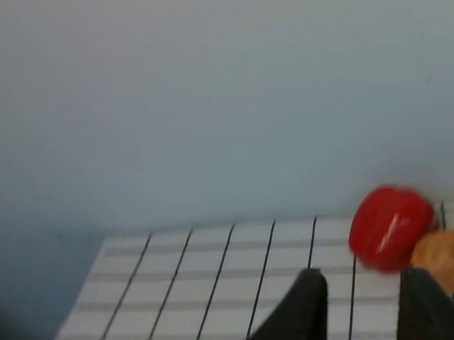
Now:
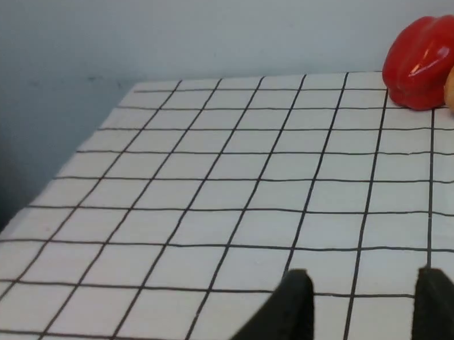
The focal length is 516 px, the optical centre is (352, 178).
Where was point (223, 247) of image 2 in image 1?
out of view
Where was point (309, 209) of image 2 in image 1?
out of view
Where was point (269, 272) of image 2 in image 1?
out of view
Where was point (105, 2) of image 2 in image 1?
[65, 182]
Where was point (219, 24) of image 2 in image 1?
[184, 190]
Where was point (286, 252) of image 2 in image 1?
out of view
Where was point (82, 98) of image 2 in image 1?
[55, 255]
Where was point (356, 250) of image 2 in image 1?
out of view
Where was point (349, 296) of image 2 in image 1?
out of view
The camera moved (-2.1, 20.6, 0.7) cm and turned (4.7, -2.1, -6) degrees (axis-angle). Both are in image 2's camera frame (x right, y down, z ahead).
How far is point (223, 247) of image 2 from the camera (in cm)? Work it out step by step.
Same point in image 1: out of view, so can't triangulate
Estimated depth ≈ 36.7 cm
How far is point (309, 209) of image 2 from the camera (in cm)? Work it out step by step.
Same point in image 1: out of view, so can't triangulate
Estimated depth ≈ 38.9 cm
